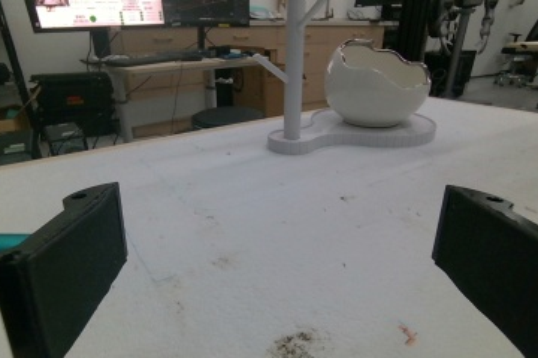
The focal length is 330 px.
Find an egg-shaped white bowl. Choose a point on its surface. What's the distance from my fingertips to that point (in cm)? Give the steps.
Where the fingertips would meet: at (274, 200), depth ~ 11.4 cm
Egg-shaped white bowl: at (377, 84), depth ~ 38.4 cm
Forward = object depth - fingertip depth = 38.4 - 11.4 = 27.0 cm
Right of the fingertips ~ 14.5 cm
Down from the fingertips ~ -12.0 cm
Total distance = sqrt(forward**2 + right**2 + down**2) = sqrt(27.0**2 + 14.5**2 + (-12.0)**2) = 32.9 cm
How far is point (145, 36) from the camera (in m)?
2.320
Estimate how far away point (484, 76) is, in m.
4.384
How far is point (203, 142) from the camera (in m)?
0.430
